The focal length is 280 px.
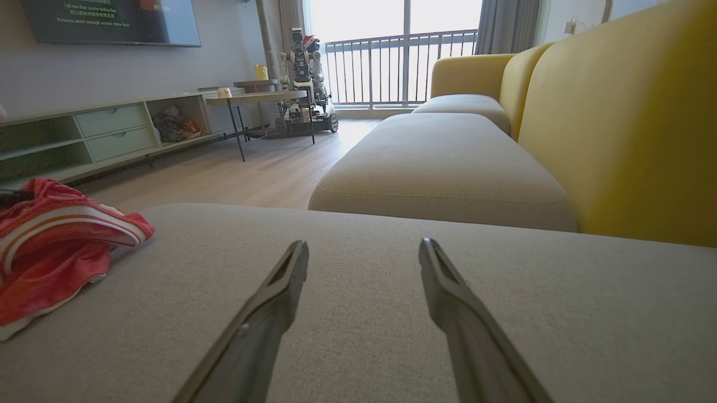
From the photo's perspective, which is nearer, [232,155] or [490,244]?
[490,244]

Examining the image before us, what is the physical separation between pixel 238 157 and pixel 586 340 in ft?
8.249

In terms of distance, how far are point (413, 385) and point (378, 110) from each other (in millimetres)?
4027

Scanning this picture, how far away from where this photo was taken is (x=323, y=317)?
22.5 centimetres

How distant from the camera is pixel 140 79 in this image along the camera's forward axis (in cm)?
215.3

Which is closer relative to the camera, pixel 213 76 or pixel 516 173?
pixel 516 173

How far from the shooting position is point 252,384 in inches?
2.63

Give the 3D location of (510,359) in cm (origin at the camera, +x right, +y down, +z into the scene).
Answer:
(3.8, 3.4, 6.8)

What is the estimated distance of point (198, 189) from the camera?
5.444 ft

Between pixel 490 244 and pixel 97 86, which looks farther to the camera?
pixel 97 86

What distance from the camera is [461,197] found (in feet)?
1.842

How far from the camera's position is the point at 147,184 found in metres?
1.810

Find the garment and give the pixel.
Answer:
(56, 241)

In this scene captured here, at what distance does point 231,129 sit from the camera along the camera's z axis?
2.655 metres

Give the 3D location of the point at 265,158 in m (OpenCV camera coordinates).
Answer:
(-0.746, -0.526, 2.211)

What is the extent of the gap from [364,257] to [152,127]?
235.7cm

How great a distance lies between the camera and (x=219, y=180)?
1.797m

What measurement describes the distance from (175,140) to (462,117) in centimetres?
215.1
